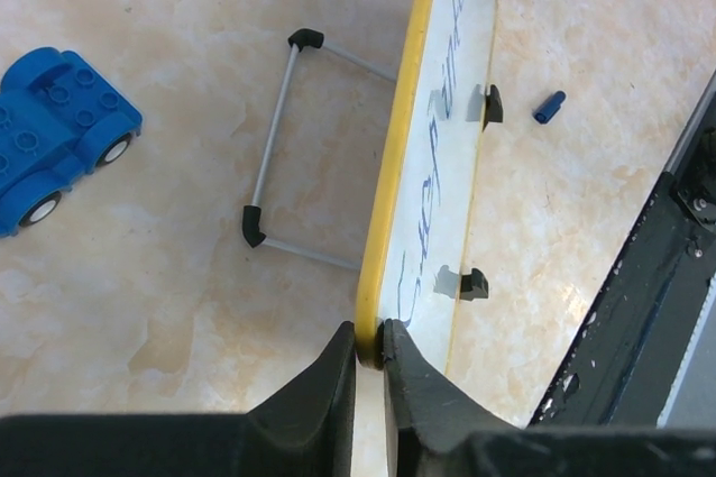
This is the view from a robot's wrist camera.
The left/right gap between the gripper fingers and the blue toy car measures 17 cm left.
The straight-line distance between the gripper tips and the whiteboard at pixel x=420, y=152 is 6 cm.
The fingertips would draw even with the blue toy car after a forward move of 10 cm.
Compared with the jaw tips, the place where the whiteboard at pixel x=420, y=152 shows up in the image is higher.
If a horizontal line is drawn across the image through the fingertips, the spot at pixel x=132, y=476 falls below it.
